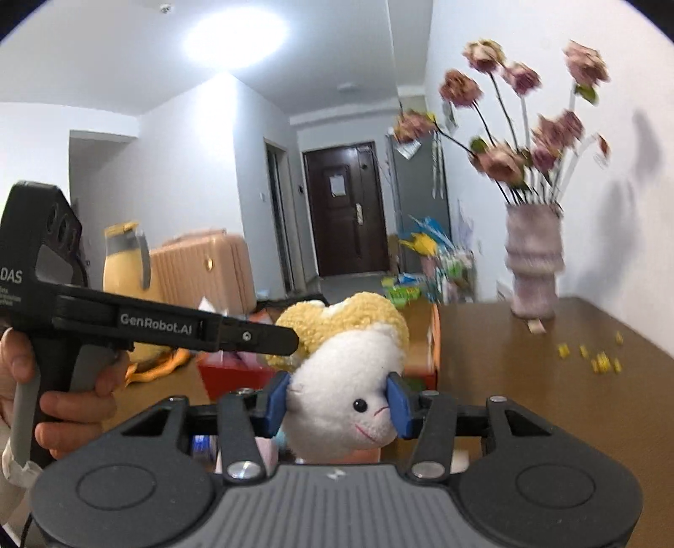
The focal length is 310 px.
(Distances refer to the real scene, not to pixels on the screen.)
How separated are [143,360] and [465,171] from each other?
2.178 m

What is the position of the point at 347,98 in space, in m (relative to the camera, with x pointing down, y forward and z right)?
(-2.912, 3.731, 0.136)

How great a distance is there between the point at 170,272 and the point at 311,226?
441.9 centimetres

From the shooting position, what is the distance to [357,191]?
15.327 ft

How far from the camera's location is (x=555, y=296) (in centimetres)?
55.5

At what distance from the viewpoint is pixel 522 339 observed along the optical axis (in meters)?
0.487

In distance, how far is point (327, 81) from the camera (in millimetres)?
3111

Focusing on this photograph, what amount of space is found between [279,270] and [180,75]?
2.581 metres

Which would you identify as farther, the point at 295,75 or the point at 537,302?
the point at 295,75

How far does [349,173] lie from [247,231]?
7.745 ft

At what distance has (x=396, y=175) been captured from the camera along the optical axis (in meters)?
2.909

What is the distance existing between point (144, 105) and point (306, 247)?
316.8 cm

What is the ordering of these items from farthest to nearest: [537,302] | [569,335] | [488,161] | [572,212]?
[572,212] → [537,302] → [569,335] → [488,161]

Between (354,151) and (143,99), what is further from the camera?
(354,151)

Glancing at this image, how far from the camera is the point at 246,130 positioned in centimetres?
289.3

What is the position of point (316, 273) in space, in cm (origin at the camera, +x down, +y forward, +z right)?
(-51.9, 513.0, -36.0)

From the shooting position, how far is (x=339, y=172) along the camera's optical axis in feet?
15.215

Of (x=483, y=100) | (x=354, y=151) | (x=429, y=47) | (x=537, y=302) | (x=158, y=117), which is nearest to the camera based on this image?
(x=537, y=302)

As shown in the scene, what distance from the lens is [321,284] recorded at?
15.595 feet

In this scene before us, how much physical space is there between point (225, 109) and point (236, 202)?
1021 mm

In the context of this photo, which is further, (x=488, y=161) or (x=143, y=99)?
(x=143, y=99)

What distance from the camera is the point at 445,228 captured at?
2955mm

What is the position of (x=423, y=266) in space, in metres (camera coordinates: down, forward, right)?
(-0.370, 2.934, 0.823)
